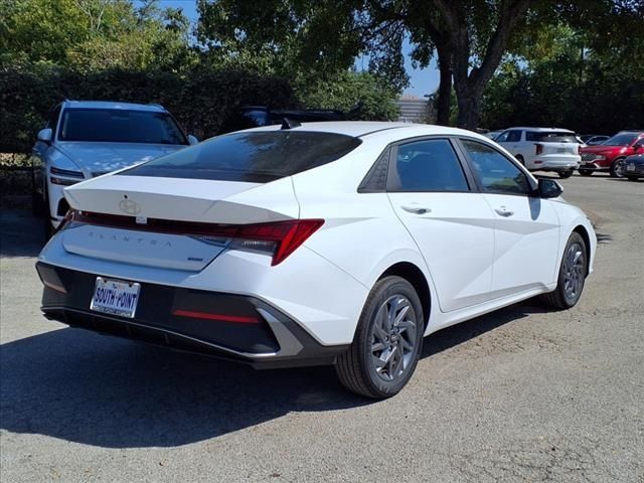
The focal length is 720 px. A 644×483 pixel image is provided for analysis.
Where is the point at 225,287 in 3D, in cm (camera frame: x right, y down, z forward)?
(-49, 23, 365)

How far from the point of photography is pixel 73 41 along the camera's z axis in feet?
137

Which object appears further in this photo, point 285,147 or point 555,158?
point 555,158

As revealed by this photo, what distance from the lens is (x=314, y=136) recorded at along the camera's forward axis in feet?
16.0

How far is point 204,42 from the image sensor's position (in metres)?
26.1

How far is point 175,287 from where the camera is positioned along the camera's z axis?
375 centimetres

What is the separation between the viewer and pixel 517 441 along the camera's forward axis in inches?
150

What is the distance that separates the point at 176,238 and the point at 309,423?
128 cm

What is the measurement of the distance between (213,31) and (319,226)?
15369mm

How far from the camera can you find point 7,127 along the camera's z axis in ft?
44.7

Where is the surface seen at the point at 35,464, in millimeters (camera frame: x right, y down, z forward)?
(-1454, 1132, 3658)

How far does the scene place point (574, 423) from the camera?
13.2ft

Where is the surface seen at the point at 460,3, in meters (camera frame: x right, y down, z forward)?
(2.41, -4.14, 12.54)

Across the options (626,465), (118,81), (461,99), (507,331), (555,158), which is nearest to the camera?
(626,465)

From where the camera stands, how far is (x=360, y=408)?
14.0 feet

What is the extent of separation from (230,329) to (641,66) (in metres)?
13.1

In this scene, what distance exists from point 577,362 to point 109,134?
6.89 metres

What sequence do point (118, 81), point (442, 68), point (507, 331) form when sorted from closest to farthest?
point (507, 331) → point (118, 81) → point (442, 68)

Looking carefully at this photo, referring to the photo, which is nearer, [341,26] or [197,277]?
[197,277]

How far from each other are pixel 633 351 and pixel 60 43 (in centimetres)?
4193

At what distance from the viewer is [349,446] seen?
377 centimetres

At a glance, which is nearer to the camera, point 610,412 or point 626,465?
point 626,465

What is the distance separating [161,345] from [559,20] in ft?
39.3
